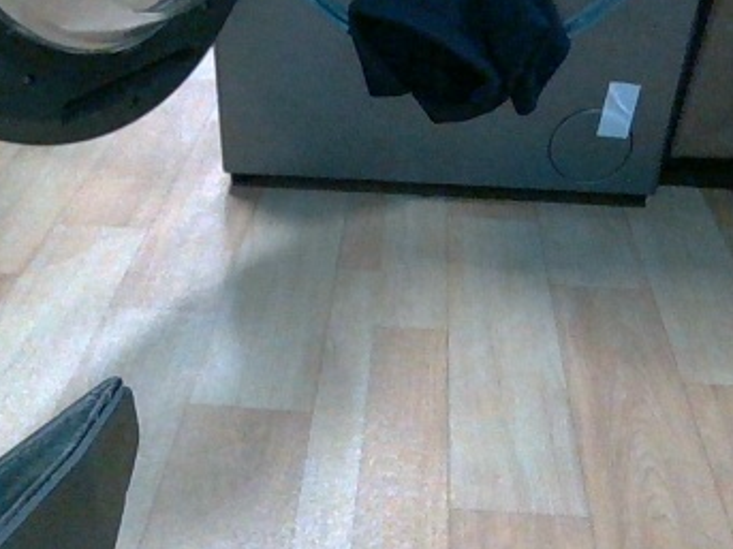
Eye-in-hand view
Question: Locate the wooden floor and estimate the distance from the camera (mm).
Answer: (460, 372), 923 millimeters

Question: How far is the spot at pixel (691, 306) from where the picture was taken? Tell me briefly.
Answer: 1027 millimeters or so.

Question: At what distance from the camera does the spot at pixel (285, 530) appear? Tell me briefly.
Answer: The depth is 751 millimeters.

